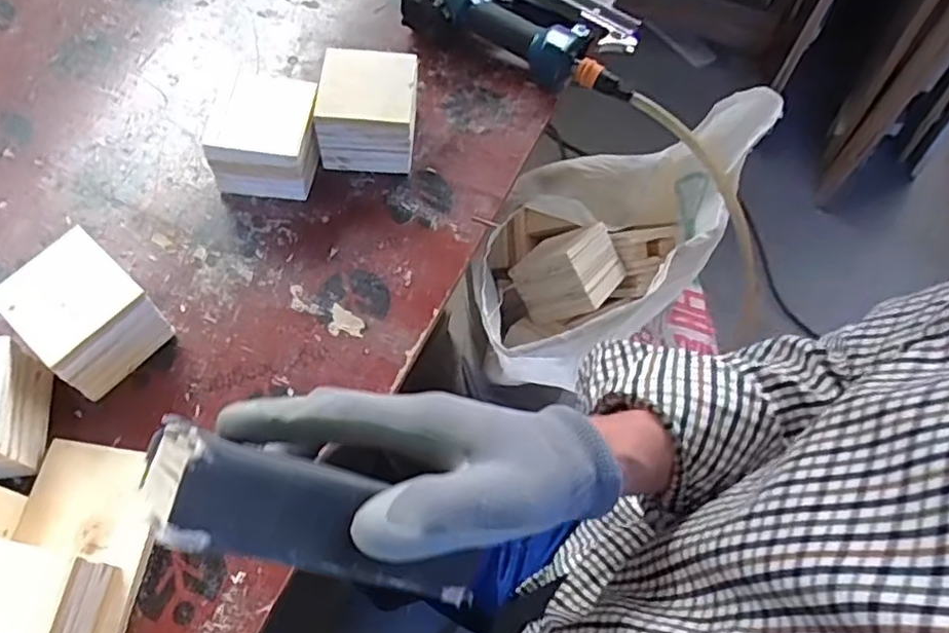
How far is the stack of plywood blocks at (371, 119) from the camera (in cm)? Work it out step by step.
Edge pixels: (365, 50), (365, 172)
Real size: about 12.3 cm
Apparent size = 172 - 50 = 122 px
Focal length: about 660 px
Depth = focal length * real size / apparent size = 660 * 12.3 / 122 = 66.5 cm
